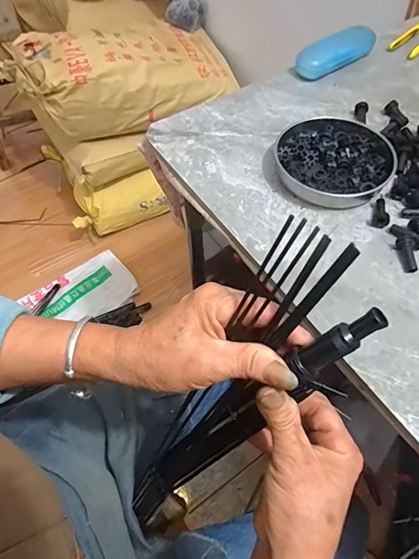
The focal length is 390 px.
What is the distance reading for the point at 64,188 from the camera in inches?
60.54

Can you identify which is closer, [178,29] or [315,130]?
[315,130]

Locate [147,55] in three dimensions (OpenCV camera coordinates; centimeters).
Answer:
(-19.0, -68.1, 117.2)

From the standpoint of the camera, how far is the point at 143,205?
1.409 m

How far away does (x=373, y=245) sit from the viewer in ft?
1.388

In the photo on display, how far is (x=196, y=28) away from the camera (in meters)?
1.357

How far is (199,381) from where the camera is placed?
0.813 ft

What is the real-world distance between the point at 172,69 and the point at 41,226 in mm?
771

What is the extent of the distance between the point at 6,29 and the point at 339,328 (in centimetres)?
167.4

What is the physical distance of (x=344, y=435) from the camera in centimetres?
26.7

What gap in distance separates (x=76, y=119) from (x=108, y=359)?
1052mm

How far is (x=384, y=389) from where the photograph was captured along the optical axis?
13.27 inches

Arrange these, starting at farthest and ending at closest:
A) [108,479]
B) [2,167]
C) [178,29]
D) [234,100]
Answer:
[2,167] → [178,29] → [234,100] → [108,479]

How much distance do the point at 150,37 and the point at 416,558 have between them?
159.5 cm

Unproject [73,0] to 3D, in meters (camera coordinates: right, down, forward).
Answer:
(-0.487, -1.001, 1.384)

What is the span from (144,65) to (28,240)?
79.2cm

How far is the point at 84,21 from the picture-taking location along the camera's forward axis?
1417mm

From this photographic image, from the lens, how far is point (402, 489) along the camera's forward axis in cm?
99.0

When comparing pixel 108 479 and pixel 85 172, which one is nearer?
pixel 108 479

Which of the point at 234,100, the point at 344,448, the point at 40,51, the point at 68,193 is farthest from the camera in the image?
the point at 68,193

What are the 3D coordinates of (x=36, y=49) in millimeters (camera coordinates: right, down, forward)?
(-489, -650, 1092)

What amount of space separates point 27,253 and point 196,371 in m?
1.395

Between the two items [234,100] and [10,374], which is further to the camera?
[234,100]
